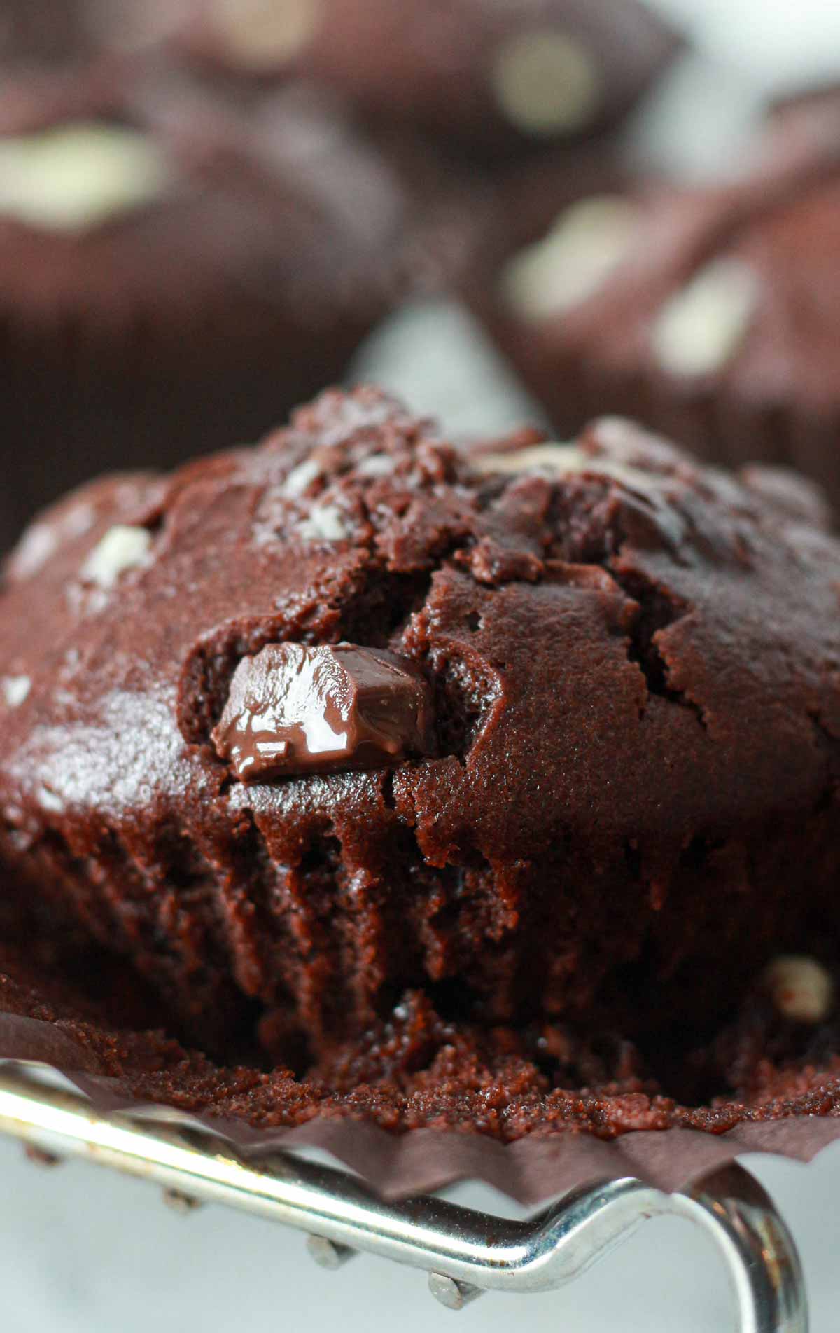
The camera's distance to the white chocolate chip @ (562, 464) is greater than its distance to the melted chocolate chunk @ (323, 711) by 0.027m.
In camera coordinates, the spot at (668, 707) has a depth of 0.181m.
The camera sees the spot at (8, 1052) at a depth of 0.165m.
